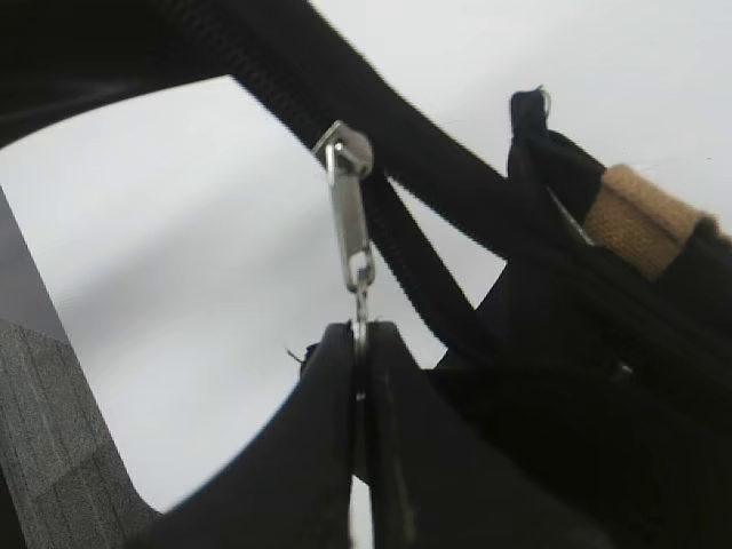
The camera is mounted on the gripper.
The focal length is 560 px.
Calculate the distance from the spot at 596,216 to the zipper at pixel 344,103. Answer: Best guess: 9.1 cm.
which is deeper the spot at 454,119 or the zipper at pixel 344,103 Answer: The spot at 454,119, by depth.
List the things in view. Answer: A black zippered fabric item, a metal zipper pull, a tan fabric patch, dark gripper fingers, a white surface and a grey textured area.
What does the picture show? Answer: A close-up of a black fabric item with a zipper and a silver metal pull, over a white surface, with dark gripper fingers reaching toward the pull.
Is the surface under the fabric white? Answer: Yes, it's white.
Estimate, in the real 3D scene, the distance from the spot at 149,358 to the spot at 483,273. Answer: Just about 22.9 cm.
Tell which is farther away: the spot at 149,358 or the spot at 378,192. Answer: Probably the spot at 149,358.
